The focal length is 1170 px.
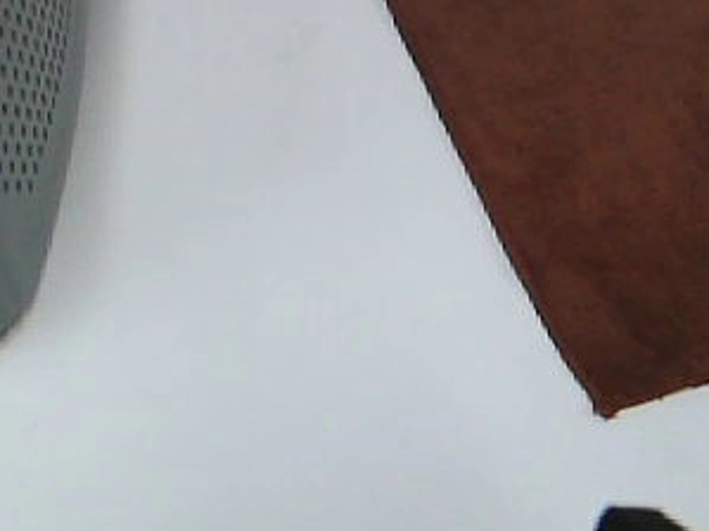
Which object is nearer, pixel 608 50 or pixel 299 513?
pixel 299 513

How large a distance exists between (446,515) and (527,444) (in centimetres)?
4.0

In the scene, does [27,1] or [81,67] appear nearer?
[27,1]

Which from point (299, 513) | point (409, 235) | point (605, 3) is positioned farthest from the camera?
point (605, 3)

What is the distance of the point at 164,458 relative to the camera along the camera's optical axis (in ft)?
1.363

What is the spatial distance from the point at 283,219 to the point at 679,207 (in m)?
0.159

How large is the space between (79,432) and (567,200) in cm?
21.8

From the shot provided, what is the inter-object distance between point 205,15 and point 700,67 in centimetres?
23.4

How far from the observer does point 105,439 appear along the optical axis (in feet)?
1.383

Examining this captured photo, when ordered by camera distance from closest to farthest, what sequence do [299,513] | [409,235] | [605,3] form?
[299,513], [409,235], [605,3]

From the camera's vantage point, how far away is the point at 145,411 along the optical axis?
0.429 m

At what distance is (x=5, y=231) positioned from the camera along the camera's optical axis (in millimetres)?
428

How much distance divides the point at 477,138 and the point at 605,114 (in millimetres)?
56

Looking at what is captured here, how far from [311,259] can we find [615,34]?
0.622 feet

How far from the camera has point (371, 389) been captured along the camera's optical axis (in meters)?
0.432

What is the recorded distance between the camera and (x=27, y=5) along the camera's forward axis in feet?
1.501

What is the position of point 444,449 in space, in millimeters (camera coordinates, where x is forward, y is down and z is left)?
(415, 65, -31)

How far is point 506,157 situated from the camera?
1.667 feet

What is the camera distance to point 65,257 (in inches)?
18.97

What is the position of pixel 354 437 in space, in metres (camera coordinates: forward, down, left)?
(0.419, 0.062, 0.000)

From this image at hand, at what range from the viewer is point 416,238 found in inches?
18.93

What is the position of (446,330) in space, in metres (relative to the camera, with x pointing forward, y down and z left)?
(0.449, 0.025, -0.035)

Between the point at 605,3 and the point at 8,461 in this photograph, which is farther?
the point at 605,3
